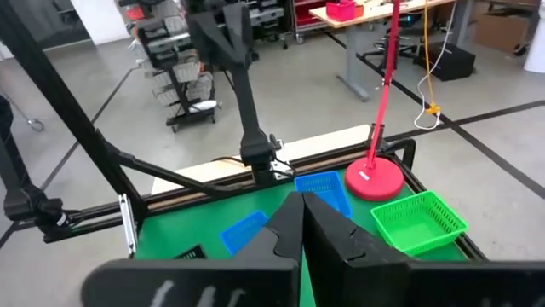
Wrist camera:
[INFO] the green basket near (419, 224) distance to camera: 61 cm
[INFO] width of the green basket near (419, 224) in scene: 16 cm
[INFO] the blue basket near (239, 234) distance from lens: 64 cm
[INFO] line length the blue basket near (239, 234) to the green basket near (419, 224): 41 cm
